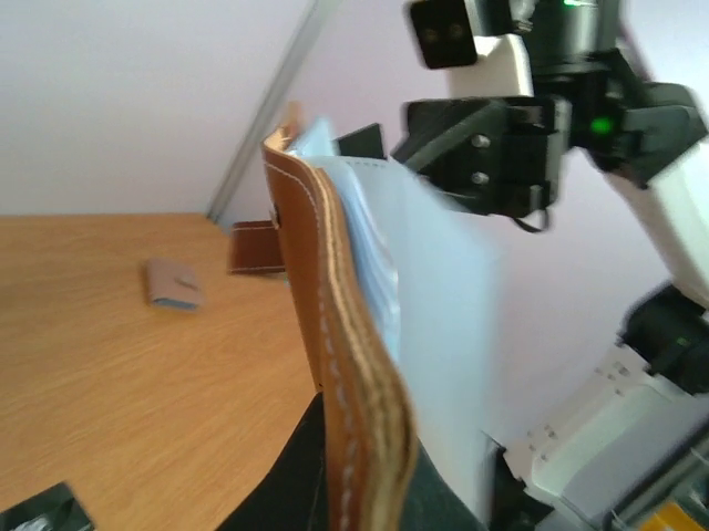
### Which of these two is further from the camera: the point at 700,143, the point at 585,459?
The more distant is the point at 585,459.

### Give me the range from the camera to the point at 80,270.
Depth: 618 millimetres.

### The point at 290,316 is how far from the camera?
Looks like 833 millimetres.

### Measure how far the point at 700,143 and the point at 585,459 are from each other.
I get 342 millimetres.

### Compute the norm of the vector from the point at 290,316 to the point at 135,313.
~294 millimetres

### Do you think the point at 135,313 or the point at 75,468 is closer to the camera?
Pretty sure it's the point at 75,468.

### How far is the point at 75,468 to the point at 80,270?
Close to 315 millimetres.

